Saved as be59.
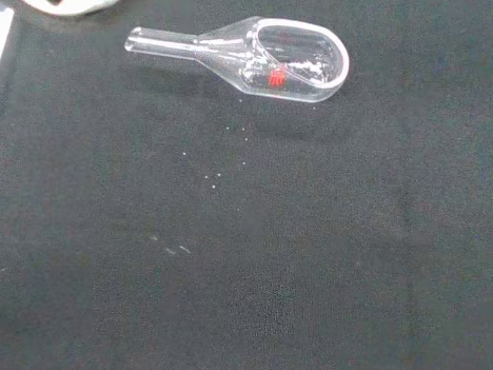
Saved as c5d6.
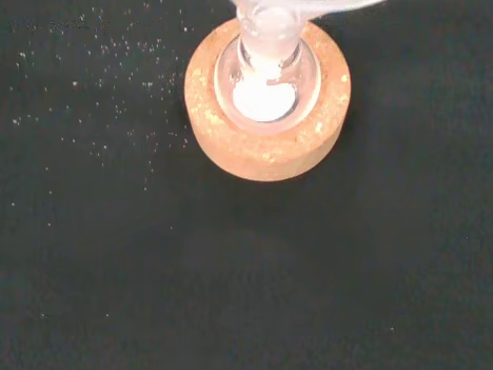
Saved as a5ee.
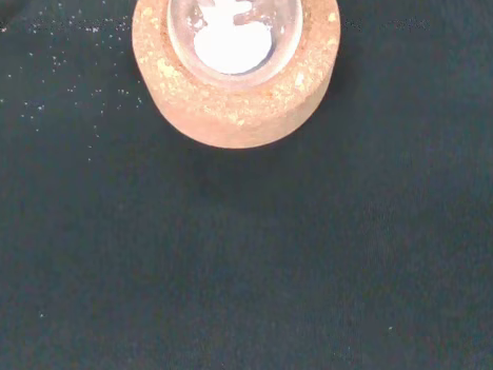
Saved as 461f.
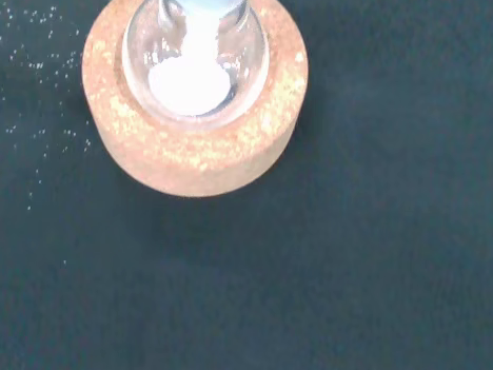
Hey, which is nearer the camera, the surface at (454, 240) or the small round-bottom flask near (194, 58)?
the small round-bottom flask near (194, 58)
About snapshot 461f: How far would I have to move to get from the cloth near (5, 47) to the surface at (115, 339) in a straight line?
0.123 metres
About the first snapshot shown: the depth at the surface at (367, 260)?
0.292 metres
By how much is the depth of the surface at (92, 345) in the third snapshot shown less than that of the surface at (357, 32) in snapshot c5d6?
0.101 metres
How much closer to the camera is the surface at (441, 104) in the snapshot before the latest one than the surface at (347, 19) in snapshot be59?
0.084 metres
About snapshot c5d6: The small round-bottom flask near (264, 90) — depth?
0.288 metres
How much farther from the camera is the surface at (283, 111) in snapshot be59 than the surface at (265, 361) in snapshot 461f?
0.102 metres
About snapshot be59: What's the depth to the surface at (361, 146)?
0.316 metres
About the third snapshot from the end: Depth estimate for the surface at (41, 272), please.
0.310 metres
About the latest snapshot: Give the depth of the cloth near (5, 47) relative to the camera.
0.253 metres
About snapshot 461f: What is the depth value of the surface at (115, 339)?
0.220 metres
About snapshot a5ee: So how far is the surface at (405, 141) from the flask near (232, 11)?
0.090 metres
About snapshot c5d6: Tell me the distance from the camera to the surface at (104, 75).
0.341 metres
